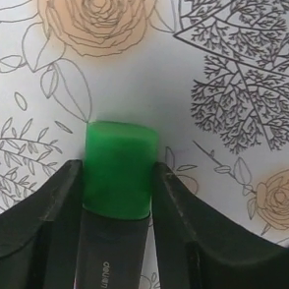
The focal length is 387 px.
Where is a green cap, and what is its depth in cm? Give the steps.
Pixel: (120, 170)
Opposite edges: (115, 219), (123, 123)
Size in the image = sqrt((123 - 115)^2 + (219 - 123)^2) = 96 px
Real size: about 3.5 cm
Distance from the camera = focal length * real size / size in the image = 387 * 3.5 / 96 = 14.1 cm
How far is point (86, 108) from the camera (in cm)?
14.5
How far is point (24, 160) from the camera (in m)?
0.15
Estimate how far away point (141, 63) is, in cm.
13.8
